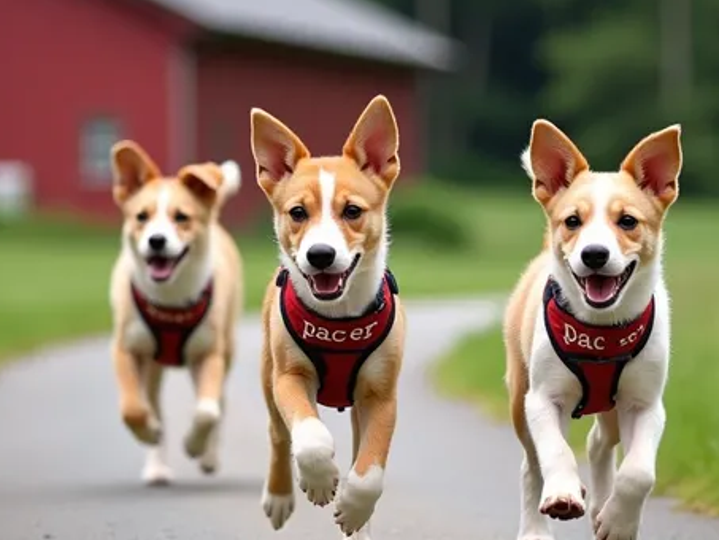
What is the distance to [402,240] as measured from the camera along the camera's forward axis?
39.6 metres

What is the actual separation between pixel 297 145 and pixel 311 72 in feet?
117

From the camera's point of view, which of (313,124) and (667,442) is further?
(313,124)

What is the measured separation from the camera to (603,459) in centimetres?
866

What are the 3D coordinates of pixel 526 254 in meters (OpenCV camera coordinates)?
(3.12, -0.28, 40.12)

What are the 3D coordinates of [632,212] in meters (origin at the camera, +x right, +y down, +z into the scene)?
(0.98, -0.21, 7.68)

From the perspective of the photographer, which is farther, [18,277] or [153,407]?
[18,277]

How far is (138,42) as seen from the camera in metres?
39.9

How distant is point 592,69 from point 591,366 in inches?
2452

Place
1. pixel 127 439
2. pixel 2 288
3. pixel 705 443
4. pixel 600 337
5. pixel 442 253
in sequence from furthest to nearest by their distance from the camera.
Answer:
pixel 442 253 > pixel 2 288 > pixel 127 439 > pixel 705 443 > pixel 600 337

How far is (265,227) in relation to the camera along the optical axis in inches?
1562

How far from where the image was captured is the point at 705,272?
77.3 feet

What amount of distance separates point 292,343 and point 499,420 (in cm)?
649

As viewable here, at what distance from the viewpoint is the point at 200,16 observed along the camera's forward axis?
39.0 metres

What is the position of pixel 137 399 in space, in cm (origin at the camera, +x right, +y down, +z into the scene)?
(-115, 67, 1109)

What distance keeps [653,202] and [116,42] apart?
32.9 meters

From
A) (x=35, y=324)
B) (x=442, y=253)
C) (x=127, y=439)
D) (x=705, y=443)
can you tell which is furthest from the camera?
(x=442, y=253)

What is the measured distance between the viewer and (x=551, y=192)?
8047 millimetres

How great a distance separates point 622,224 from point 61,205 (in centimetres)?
3379

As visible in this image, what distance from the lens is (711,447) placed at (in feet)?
35.7

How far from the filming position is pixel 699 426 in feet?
37.7

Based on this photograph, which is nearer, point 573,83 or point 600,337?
point 600,337

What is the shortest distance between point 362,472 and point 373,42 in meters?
37.8
